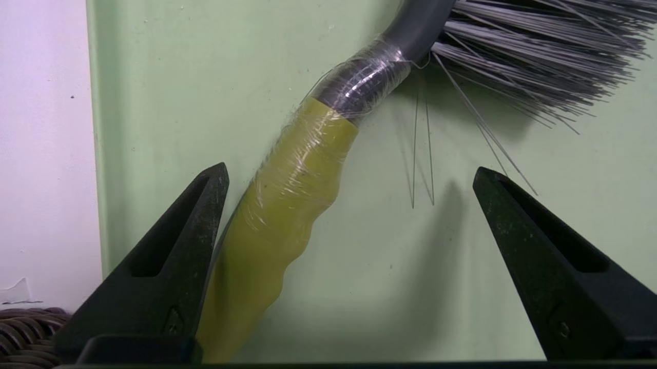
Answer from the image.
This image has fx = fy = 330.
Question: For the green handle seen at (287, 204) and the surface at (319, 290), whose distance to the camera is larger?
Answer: The surface at (319, 290)

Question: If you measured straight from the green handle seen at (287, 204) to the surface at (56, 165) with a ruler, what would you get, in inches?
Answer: 4.4 in

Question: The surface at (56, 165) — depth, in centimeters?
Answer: 14.3 cm

